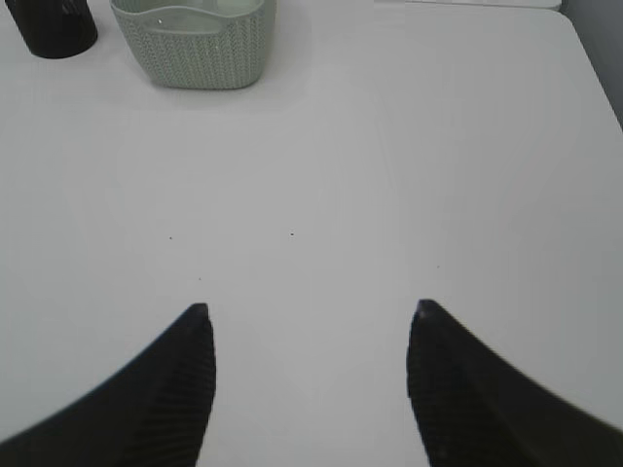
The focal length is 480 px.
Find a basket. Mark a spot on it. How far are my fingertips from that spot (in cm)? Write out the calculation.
Where the fingertips would meet: at (308, 315), depth: about 12.1 cm
Basket: at (196, 44), depth: about 45.8 cm
Ahead = object depth - fingertip depth = 45.8 - 12.1 = 33.7 cm
Right of the fingertips: about -11.1 cm
Down from the fingertips: about -18.8 cm
Straight-line distance = sqrt(ahead^2 + right^2 + down^2) = sqrt(33.7^2 + (-11.1)^2 + (-18.8)^2) = 40.2 cm
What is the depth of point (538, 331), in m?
0.355
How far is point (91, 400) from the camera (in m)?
0.076
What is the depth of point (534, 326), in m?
0.358
